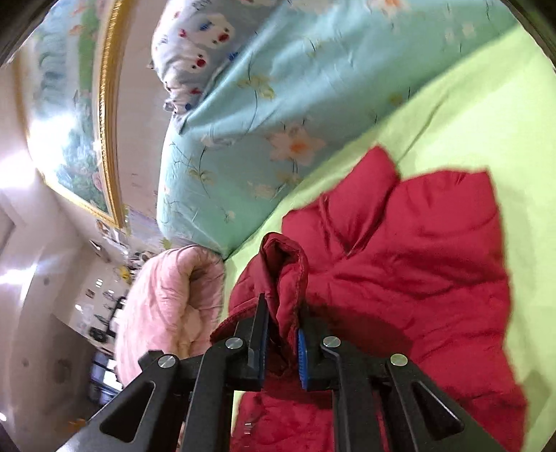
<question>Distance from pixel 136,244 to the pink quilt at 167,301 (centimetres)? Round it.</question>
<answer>128 centimetres</answer>
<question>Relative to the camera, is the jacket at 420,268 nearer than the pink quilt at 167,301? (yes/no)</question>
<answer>Yes</answer>
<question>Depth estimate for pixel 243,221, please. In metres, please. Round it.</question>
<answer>0.62 metres</answer>
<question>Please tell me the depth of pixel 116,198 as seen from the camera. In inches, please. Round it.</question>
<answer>43 inches</answer>
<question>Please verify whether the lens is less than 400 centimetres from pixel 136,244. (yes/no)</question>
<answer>Yes</answer>
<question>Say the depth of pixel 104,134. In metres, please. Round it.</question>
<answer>0.69 metres</answer>
